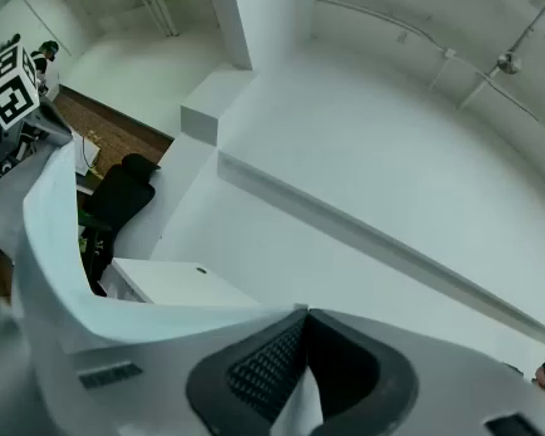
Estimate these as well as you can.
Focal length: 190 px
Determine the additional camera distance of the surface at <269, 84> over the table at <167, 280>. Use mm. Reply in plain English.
The extra depth of the surface at <269, 84> over the table at <167, 280> is 671mm.
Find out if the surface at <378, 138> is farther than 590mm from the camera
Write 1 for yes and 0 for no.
1
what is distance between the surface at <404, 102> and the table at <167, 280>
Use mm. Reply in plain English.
A straight line from the surface at <404, 102> to the table at <167, 280> would be 2032mm long.
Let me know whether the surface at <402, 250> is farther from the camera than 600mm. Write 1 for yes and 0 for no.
1
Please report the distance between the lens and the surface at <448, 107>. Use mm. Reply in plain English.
The distance from the camera to the surface at <448, 107> comes out to 1127mm.
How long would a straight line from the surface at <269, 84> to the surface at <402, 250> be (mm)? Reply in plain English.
The vector from the surface at <269, 84> to the surface at <402, 250> has a length of 1700mm.
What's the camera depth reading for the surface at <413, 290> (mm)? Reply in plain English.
The photo places the surface at <413, 290> at a depth of 1062mm.
